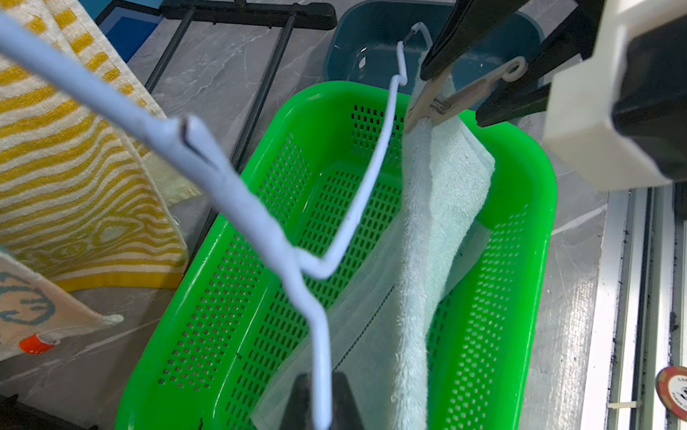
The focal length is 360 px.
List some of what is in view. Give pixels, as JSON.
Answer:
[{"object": "hanger", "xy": [242, 204]}]

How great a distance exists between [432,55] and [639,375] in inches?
13.49

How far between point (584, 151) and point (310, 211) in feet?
1.118

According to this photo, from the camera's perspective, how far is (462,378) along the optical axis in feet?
1.070

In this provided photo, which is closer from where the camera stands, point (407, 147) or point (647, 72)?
point (647, 72)

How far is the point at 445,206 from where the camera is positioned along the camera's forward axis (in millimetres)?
298

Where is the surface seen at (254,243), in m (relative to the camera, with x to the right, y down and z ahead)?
(-0.017, 0.005, 0.069)

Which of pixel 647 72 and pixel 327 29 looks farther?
pixel 327 29

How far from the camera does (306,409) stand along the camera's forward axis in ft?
0.263

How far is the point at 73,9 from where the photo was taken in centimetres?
19.1

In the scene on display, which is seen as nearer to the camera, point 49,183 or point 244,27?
point 49,183

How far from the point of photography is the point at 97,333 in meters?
0.402

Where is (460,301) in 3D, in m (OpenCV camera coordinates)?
(0.113, 0.078, 0.372)

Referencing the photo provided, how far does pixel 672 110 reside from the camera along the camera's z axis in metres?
0.085

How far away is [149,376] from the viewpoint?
286mm

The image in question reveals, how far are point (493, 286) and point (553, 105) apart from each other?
9.77 inches

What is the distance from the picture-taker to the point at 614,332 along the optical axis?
367 millimetres

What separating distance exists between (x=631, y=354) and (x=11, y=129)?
0.514 metres
